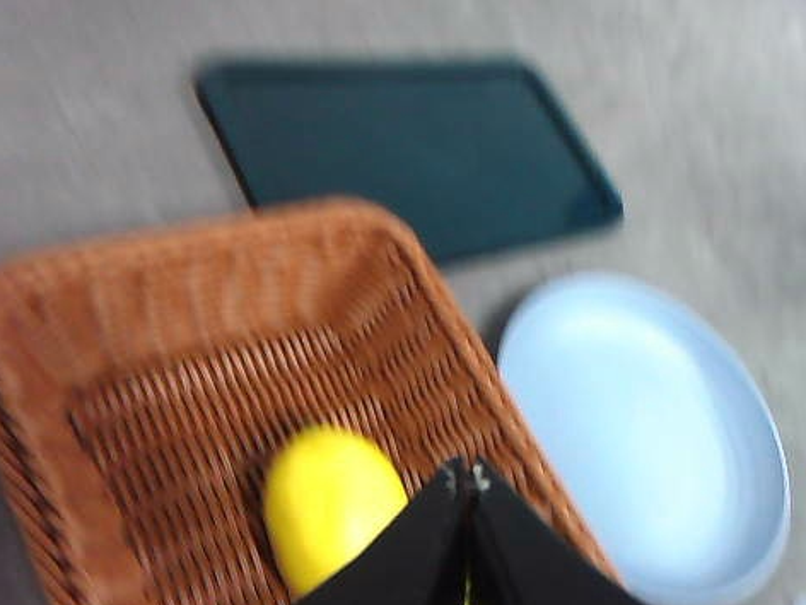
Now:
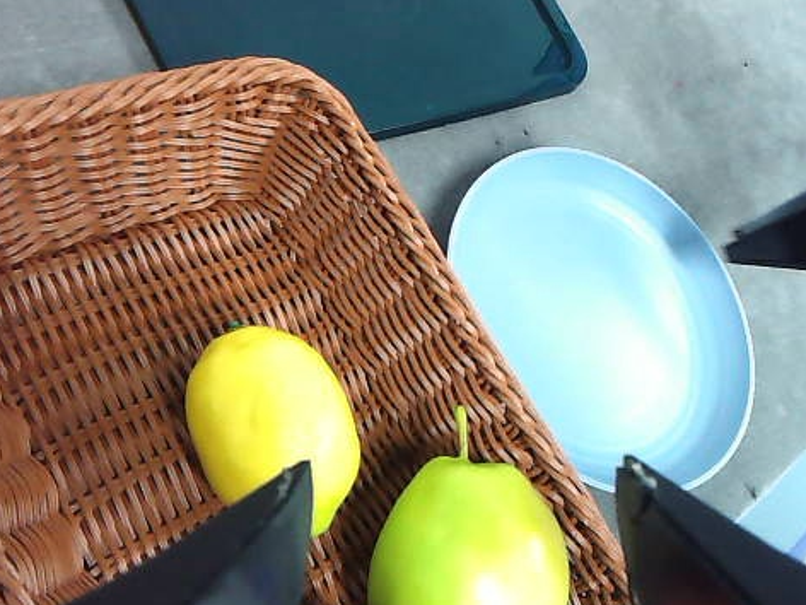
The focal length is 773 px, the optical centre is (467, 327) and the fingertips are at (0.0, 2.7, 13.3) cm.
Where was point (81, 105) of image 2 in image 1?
[194, 243]
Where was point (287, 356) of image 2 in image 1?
[357, 455]
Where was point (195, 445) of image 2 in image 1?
[270, 536]
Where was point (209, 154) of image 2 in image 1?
[293, 283]
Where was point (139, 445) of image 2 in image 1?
[216, 535]
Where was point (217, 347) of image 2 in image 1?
[295, 447]
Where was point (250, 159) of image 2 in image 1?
[328, 287]
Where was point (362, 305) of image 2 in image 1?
[420, 413]
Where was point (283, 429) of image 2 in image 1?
[350, 524]
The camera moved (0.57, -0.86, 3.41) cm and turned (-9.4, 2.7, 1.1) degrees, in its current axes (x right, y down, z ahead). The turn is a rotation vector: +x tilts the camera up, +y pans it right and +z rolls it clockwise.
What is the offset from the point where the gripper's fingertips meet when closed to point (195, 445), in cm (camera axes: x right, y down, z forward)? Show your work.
Same point in image 1: (270, 536)
Lens distortion: small
Without the rotation = (270, 536) rotated by (9.4, -2.7, -1.1) degrees = (240, 410)
Disparity in x = 240 − 195 = 45 px
Pixels from centre = 240 − 467 = -227 px
Depth = (focal length × move right − pixels from centre × move ahead) ÷ disparity = (773 × 0.57 − (-227) × 3.41) ÷ 45 = (440.61 − (-774.07)) ÷ 45 = 1214.68 ÷ 45 = 27.0 cm
Right of the camera = (x − centre x) × depth ÷ focal length = (195 − 467) × 27.0 ÷ 773 = -9.5 cm
Down from the camera = (y − centre y) × depth ÷ focal length = (445 − 327) × 27.0 ÷ 773 = 4.1 cm
From the fingertips = (right, down, depth) − fingertips = (-9.5, 4.1, 27.0) − (0.0, 2.7, 13.3) = (-9.5, 1.4, 13.7) cm
Between the fingers? no
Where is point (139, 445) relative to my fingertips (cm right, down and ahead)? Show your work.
Same point in image 1: (216, 535)
Lens distortion: small
Without the rotation = (216, 535) rotated by (9.4, -2.7, -1.1) degrees = (186, 411)
Disparity in x = 186 − 139 = 47 px
Pixels from centre = 186 − 467 = -281 px
Depth = (focal length × move right − pixels from centre × move ahead) ÷ disparity = (773 × 0.57 − (-281) × 3.41) ÷ 47 = (440.61 − (-958.21)) ÷ 47 = 1398.82 ÷ 47 = 29.8 cm
Right of the camera ≈ -12.5 cm
Down from the camera ≈ 4.5 cm
From the fingertips = (right, down, depth) − fingertips = (-12.5, 4.5, 29.8) − (0.0, 2.7, 13.3) = (-12.5, 1.8, 16.5) cm
Between the fingers? no
